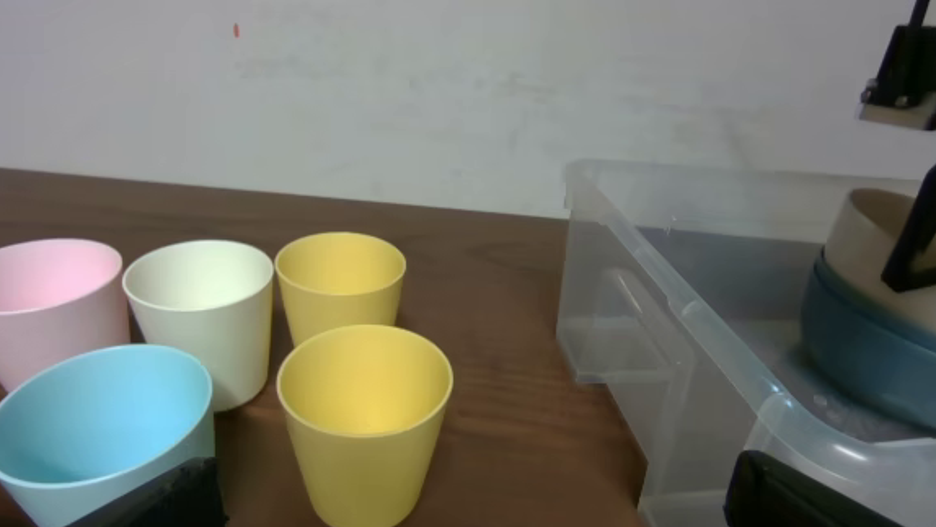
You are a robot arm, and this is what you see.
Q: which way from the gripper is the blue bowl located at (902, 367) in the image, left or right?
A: right
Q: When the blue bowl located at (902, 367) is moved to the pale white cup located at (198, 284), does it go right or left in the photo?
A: left
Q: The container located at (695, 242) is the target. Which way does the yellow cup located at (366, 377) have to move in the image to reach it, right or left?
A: right
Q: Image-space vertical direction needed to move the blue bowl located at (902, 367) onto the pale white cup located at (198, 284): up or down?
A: up
